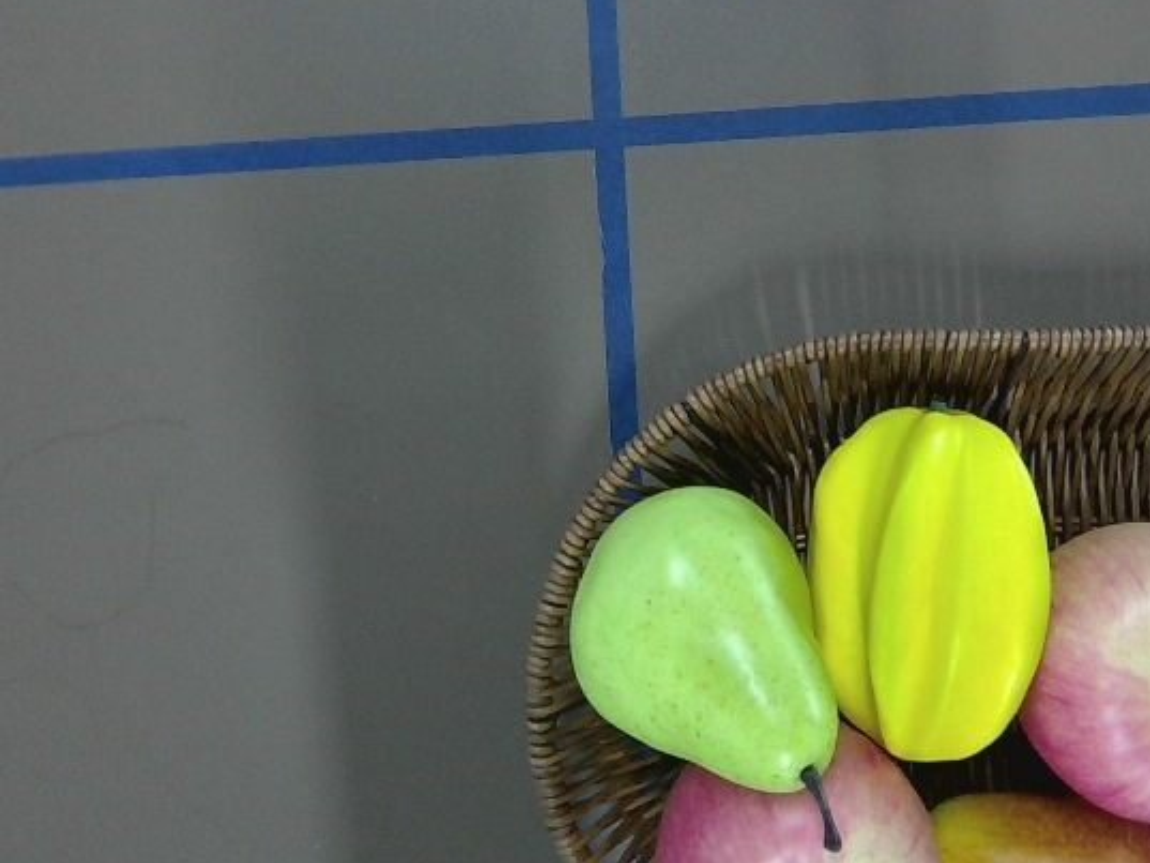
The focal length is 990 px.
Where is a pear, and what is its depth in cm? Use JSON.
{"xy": [694, 641], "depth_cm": 26.4}
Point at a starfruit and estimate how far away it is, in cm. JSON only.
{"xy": [934, 577], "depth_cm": 27.3}
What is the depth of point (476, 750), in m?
0.35
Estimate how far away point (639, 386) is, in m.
0.34
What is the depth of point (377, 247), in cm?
34.3
